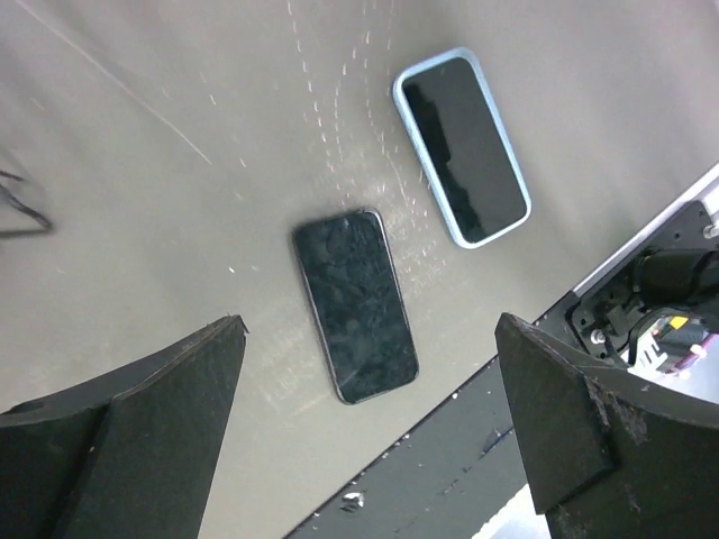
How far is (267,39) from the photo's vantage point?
321mm

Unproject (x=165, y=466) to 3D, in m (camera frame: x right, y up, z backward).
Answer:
(-0.043, -0.043, -0.095)

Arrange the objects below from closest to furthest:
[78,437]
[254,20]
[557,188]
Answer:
1. [78,437]
2. [254,20]
3. [557,188]

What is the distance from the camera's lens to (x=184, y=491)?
104 mm

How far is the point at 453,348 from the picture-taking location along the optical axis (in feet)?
1.233

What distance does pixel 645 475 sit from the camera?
68mm

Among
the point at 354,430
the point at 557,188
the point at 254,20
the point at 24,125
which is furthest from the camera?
the point at 557,188

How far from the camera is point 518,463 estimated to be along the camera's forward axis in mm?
393

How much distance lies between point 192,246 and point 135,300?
53mm

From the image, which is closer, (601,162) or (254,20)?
(254,20)

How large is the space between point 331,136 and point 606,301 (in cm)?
29.4

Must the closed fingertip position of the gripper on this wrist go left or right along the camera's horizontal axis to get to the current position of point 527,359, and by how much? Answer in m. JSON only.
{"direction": "right", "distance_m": 0.043}

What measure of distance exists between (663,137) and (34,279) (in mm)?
555

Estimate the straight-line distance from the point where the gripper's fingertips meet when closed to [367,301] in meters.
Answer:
0.194

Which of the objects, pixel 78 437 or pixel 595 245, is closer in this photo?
pixel 78 437

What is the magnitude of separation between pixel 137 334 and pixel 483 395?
28.2 cm

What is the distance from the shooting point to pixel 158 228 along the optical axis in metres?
0.304

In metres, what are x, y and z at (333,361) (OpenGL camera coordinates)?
(-0.025, -0.070, -0.339)

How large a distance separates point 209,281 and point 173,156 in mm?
91

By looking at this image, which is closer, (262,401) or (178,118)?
(178,118)

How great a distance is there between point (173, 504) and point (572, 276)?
1.294 ft

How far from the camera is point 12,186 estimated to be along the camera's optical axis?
278 millimetres

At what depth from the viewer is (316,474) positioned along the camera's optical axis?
0.345 metres

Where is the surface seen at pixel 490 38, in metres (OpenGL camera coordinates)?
(0.108, 0.199, -0.375)

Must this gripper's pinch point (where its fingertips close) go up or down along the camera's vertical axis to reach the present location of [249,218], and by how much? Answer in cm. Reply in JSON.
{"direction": "up", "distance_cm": 5.7}

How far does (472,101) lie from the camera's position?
358 mm

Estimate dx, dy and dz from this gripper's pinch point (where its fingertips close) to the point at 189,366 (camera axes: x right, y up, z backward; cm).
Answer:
(-4.4, -0.4, 4.3)
